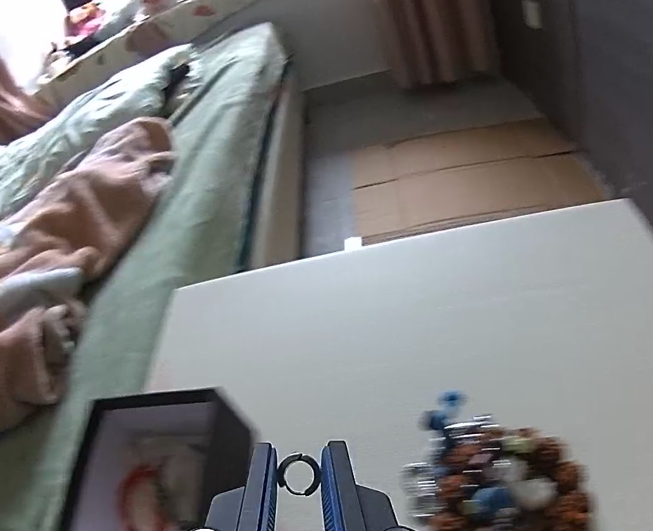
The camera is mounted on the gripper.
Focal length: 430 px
Prompt: For this image, determine the depth of the spot at pixel (217, 367).
A. 12.8 inches B. 24.8 inches
Response: A. 12.8 inches

Prompt: So is the spot at pixel (384, 129) further from the camera than 100 inches, would you say?
A. No B. Yes
Response: A. No

Prompt: Camera distance of the spot at pixel (248, 421)?
A. 20.2 inches B. 11.1 inches
Response: B. 11.1 inches

Prompt: How far is it from the spot at pixel (248, 421) over to the spot at pixel (384, 129)?
A. 30.2 inches B. 53.9 inches
Response: B. 53.9 inches

Prompt: How far away from the viewer does the spot at pixel (495, 461) sit?
A. 7.3 inches B. 15.7 inches C. 1.6 inches D. 3.4 inches
Response: A. 7.3 inches

